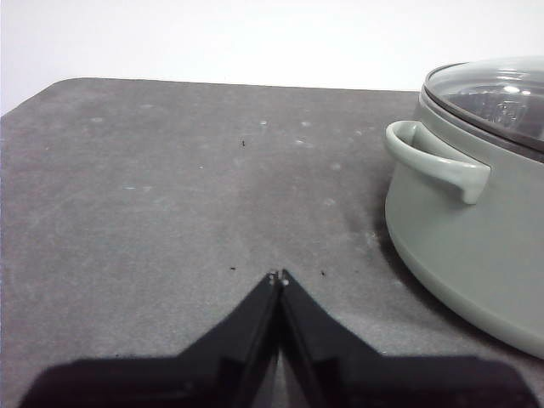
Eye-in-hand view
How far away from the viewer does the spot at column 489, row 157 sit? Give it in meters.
about 0.210 m
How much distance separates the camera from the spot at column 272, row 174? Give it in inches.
about 17.5 in
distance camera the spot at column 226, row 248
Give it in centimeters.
about 32.6 cm
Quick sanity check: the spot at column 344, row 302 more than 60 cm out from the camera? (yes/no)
no
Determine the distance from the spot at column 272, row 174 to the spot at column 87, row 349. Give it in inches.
about 10.4 in
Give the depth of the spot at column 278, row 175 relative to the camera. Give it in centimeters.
about 44.3 cm
